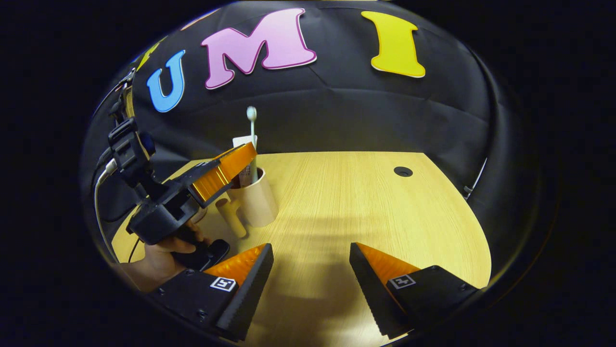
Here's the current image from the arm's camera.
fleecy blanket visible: no
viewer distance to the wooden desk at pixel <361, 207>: 29.0 centimetres
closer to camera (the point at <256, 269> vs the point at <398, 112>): the point at <256, 269>
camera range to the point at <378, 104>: 36.4 centimetres
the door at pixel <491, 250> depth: door not visible
